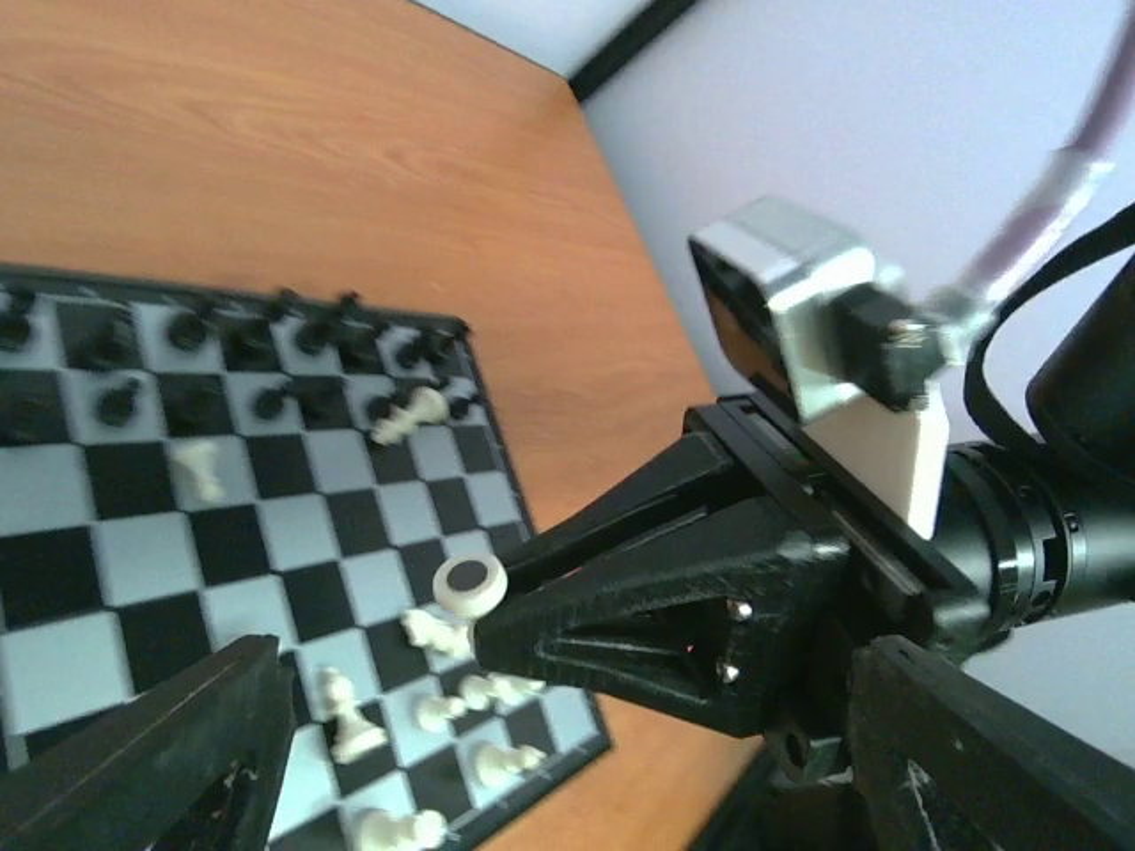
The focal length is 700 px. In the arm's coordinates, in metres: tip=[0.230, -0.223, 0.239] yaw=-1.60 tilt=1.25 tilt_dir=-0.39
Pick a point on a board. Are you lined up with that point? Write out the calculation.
Board: pixel (132, 577)
Going straight down, the gripper lands at: (74, 832)
Error right in the image ~ -0.012 m, ignoring height (the point only appears right of the landing spot because of the viewpoint)
Error up in the image ~ 0.081 m
Image right, in the arm's axes = (cos(yaw), sin(yaw)) = (cos(-1.60), sin(-1.60)) = (-0.029, -1.000)
Image up, in the arm's axes = (-sin(yaw), cos(yaw)) = (1.000, -0.029)
Move = error right * image right + error up * image up = -0.012 * (-0.029, -1.000) + 0.081 * (1.000, -0.029) = (0.081, 0.010) m
Target = tip + move = (0.230, -0.223) + (0.081, 0.010) = (0.311, -0.213) m
Distance to move = sqrt(0.081**2 + 0.010**2) = 0.082 m
Lined up (within 0.02 m)? 0.082 >= 0.02, so no
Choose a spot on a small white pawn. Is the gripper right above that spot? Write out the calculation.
Small white pawn: pixel (499, 763)
Going straight down, the gripper lands at: (74, 832)
Error right in the image ~ 0.160 m
Error up in the image ~ 0.043 m
Image right, in the arm's axes = (cos(yaw), sin(yaw)) = (cos(-1.60), sin(-1.60)) = (-0.029, -1.000)
Image up, in the arm's axes = (-sin(yaw), cos(yaw)) = (1.000, -0.029)
Move = error right * image right + error up * image up = 0.160 * (-0.029, -1.000) + 0.043 * (1.000, -0.029) = (0.038, -0.161) m
Target = tip + move = (0.230, -0.223) + (0.038, -0.161) = (0.268, -0.384) m
Distance to move = sqrt(0.038**2 + (-0.161)**2) = 0.165 m
Lined up (within 0.02 m)? 0.165 >= 0.02, so no
